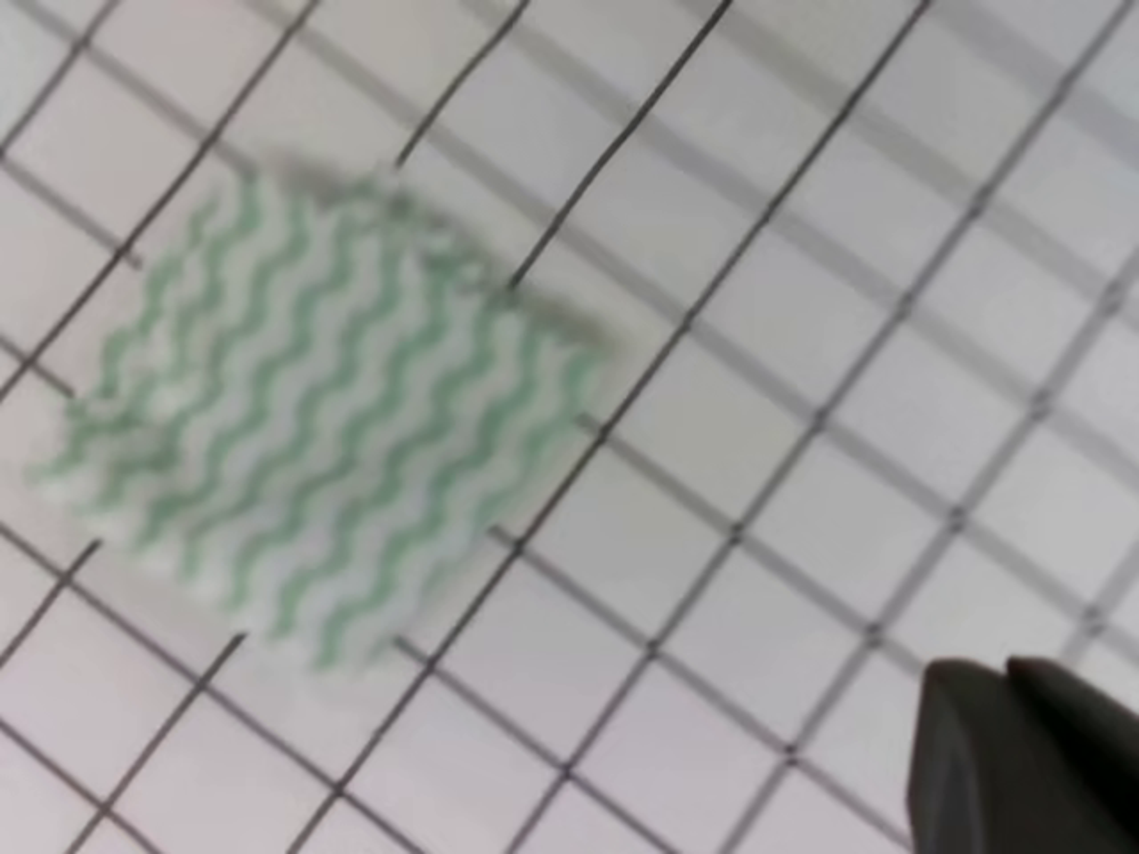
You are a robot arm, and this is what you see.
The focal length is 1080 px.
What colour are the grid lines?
The grid lines are dark grey.
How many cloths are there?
Just one.
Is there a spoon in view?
No, there isn't.
Let's figure out how wide the towel near (323, 429) is. No need to be exact. Reply in plain English.
The real width of the towel near (323, 429) is roughly 0.12 meters.
